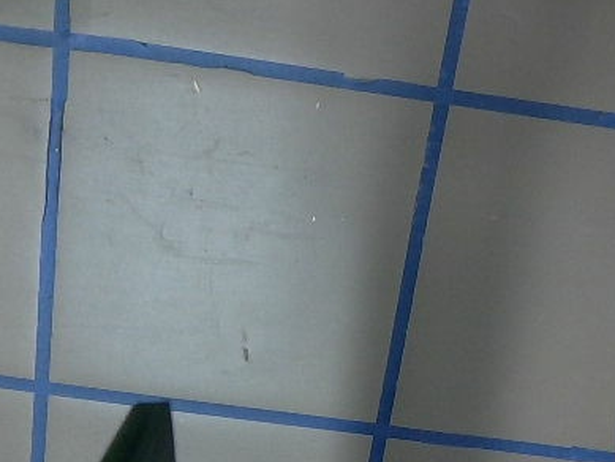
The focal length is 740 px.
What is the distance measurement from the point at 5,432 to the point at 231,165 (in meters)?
0.253

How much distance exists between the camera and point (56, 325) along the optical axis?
0.511 metres

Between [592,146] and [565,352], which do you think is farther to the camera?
[565,352]

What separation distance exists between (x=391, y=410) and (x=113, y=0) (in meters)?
0.327

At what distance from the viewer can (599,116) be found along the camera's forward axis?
46.5 centimetres

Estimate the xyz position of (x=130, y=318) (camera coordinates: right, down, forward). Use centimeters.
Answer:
(-12.0, 6.0, 50.8)

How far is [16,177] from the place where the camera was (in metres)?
0.487

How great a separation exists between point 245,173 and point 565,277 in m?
0.225

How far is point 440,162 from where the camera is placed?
0.476 m

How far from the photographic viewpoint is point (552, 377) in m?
0.509

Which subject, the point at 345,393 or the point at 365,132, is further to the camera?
the point at 345,393

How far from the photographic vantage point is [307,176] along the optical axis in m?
0.481

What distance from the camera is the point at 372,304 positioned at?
1.642 ft

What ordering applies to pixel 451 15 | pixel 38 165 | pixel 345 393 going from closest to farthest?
pixel 451 15 → pixel 38 165 → pixel 345 393

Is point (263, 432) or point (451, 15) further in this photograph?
point (263, 432)

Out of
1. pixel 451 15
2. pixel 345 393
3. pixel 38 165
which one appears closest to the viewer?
pixel 451 15

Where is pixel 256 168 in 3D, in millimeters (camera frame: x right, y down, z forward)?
(-32, -40, 481)

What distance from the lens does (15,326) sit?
512 millimetres

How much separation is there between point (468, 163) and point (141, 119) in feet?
0.693

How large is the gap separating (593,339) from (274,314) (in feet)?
0.724

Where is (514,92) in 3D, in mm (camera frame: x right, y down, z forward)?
(131, -88, 463)

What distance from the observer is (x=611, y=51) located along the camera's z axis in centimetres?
45.6

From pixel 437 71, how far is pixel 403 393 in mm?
221
